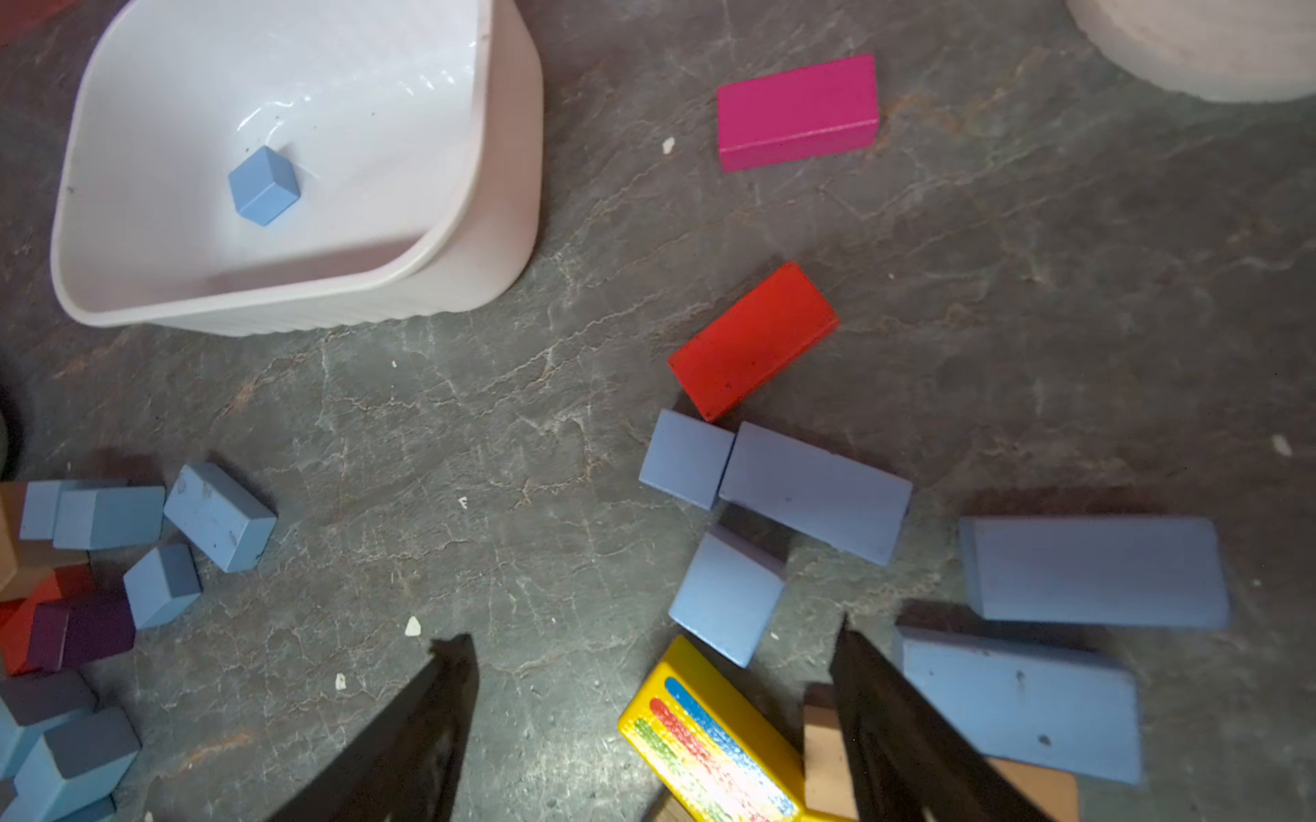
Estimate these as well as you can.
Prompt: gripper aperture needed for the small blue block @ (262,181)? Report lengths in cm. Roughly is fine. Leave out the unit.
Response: 4

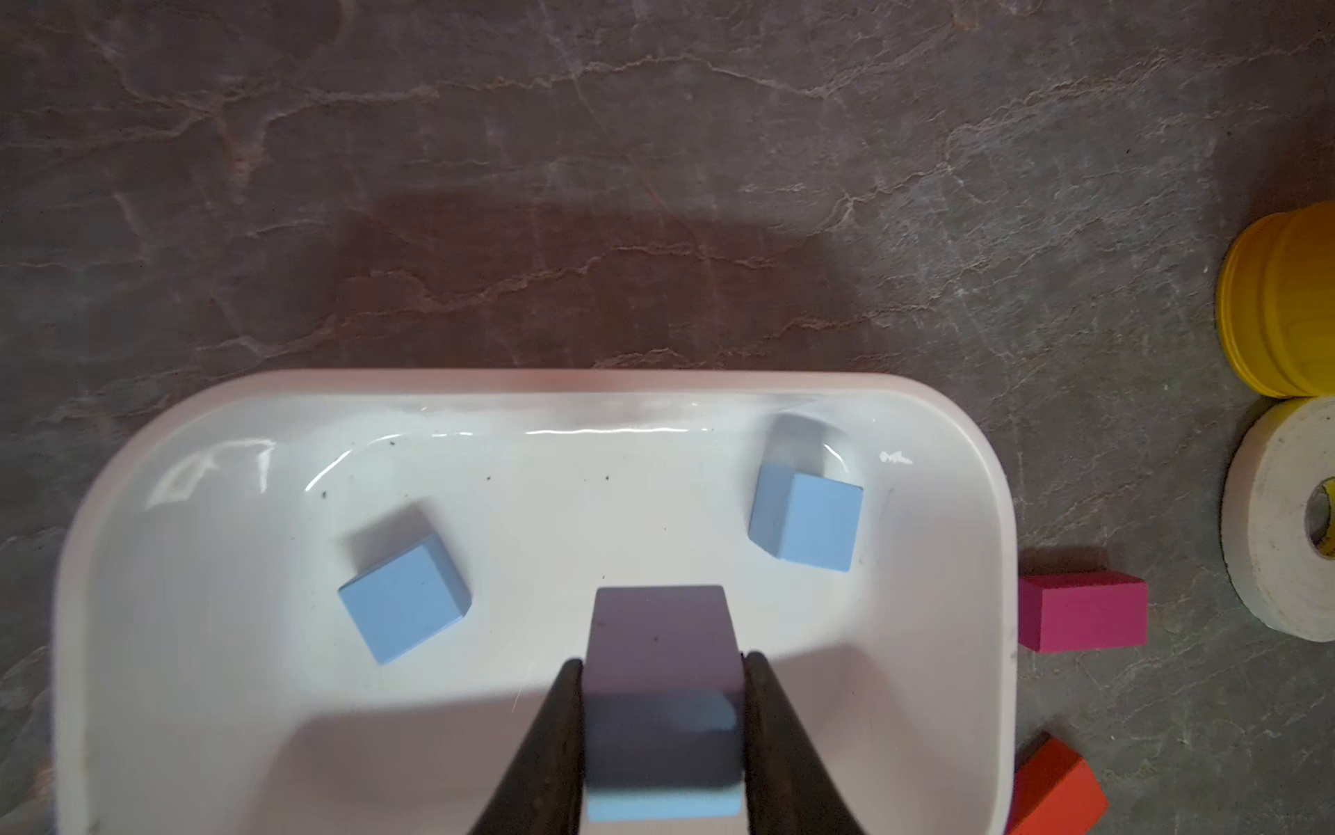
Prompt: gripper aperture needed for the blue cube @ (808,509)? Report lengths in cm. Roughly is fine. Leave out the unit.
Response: 4

